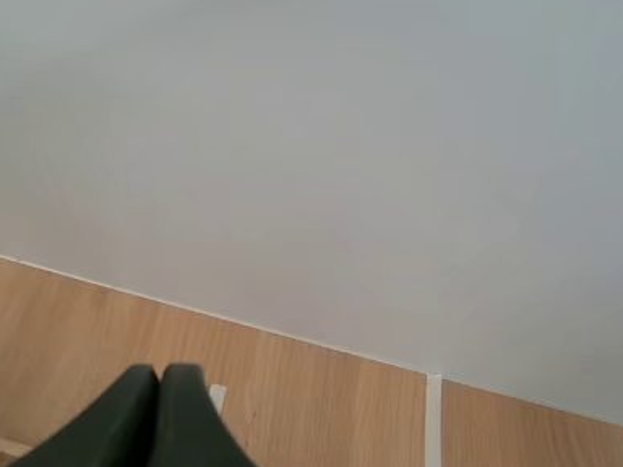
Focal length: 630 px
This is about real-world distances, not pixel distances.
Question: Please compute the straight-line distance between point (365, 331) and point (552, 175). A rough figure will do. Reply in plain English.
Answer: ~0.19 m

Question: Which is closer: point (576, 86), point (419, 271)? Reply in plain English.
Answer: Point (576, 86) is nearer the lens.

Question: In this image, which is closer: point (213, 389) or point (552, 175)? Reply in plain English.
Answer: Point (552, 175) is nearer the lens.

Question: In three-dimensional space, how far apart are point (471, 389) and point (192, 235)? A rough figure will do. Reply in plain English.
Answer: ~0.26 m

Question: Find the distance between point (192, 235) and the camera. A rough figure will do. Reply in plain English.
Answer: It's about 0.44 m away.

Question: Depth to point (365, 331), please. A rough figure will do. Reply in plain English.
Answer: It's roughly 0.49 m from the lens.

